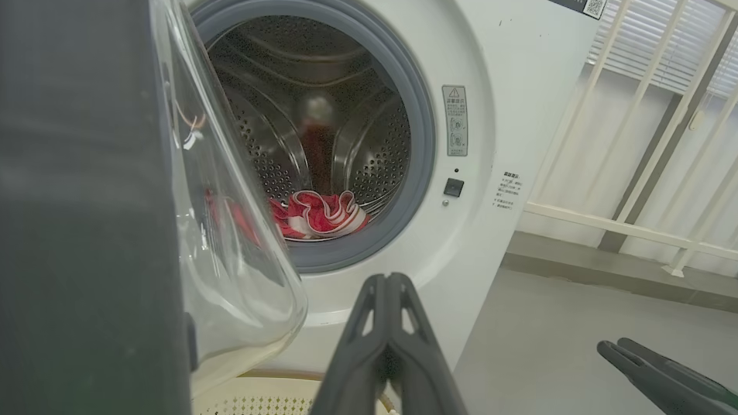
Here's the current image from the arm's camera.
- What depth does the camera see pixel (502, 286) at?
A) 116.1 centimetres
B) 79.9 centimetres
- A
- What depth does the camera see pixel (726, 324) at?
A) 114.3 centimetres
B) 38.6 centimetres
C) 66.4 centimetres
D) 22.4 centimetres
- A
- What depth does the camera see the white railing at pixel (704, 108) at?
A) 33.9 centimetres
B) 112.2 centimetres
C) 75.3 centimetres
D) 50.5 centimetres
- B
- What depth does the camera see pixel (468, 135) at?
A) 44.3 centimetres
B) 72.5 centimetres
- A
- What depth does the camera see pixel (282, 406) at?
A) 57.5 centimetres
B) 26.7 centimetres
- A
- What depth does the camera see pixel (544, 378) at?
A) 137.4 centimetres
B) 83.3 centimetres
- B
